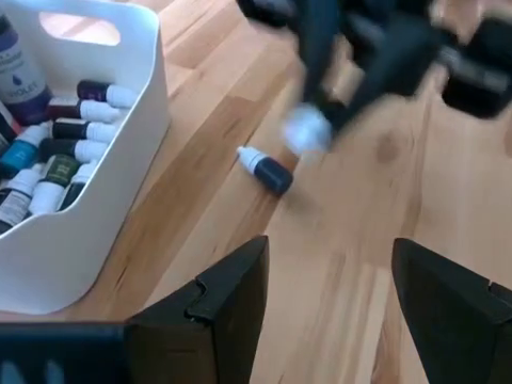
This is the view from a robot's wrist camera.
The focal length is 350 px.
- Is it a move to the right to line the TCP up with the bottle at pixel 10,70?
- no
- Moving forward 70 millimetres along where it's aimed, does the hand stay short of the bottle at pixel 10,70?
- yes
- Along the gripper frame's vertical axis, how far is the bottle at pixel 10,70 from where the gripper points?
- 55 millimetres up
